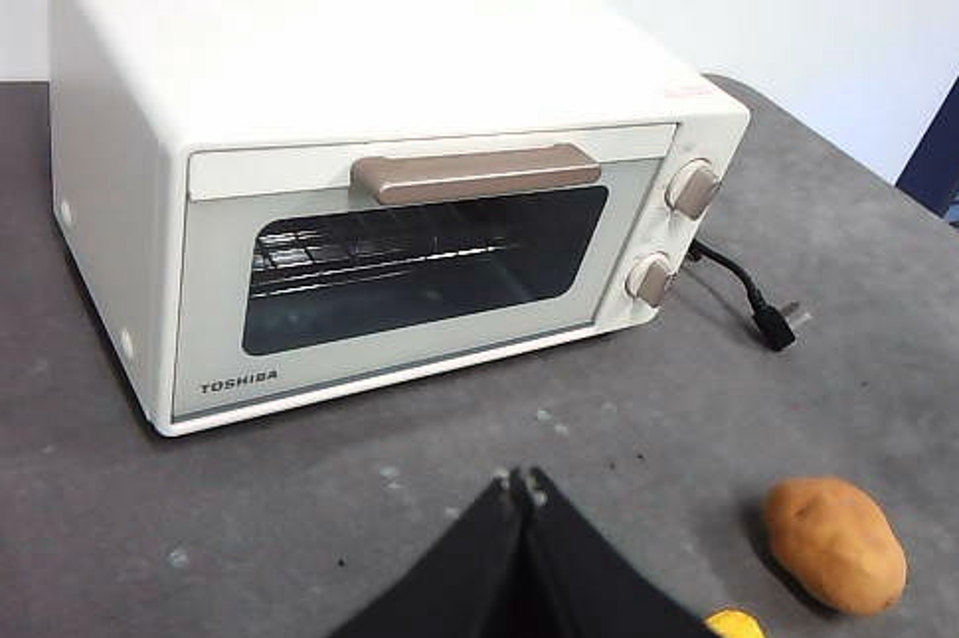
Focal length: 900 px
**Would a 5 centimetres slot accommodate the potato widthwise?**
No.

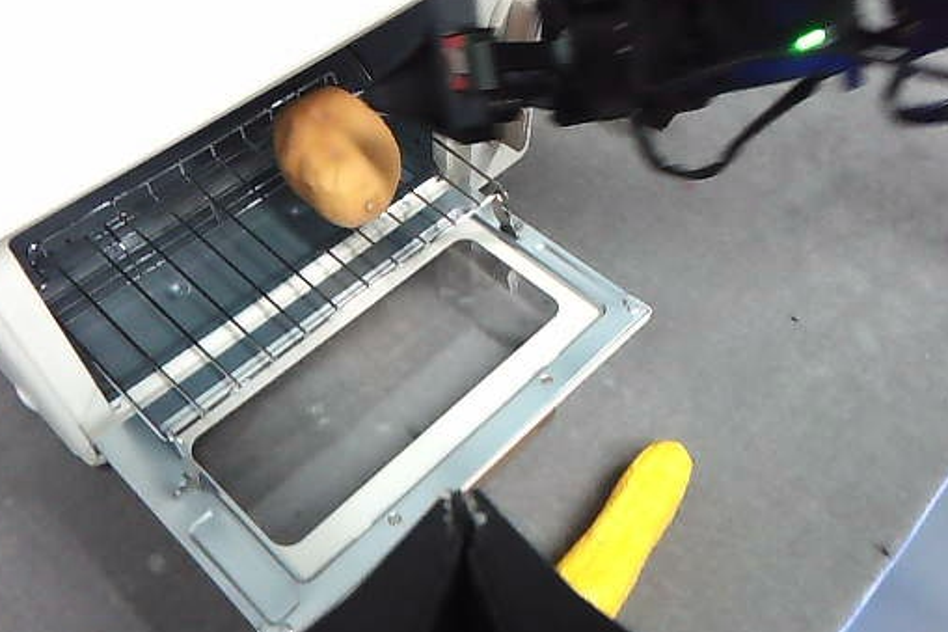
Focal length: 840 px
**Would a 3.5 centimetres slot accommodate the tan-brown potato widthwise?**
No.

